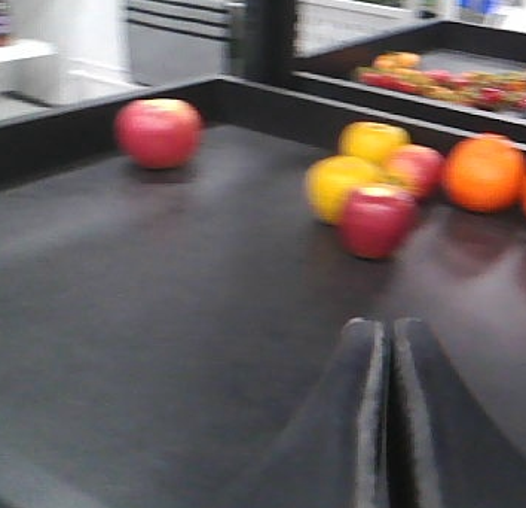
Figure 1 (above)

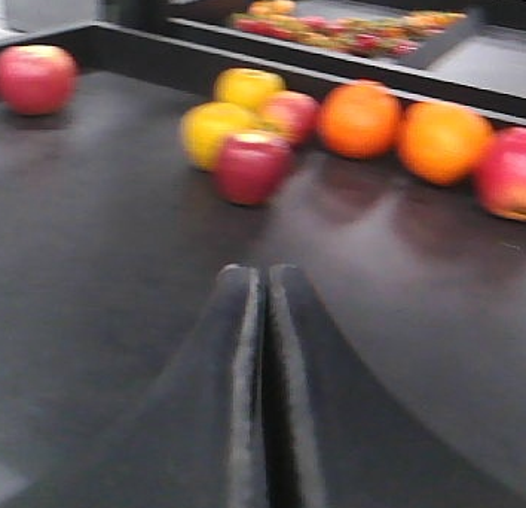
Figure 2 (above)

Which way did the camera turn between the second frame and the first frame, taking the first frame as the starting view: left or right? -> Right.
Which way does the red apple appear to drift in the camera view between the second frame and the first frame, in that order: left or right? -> Right.
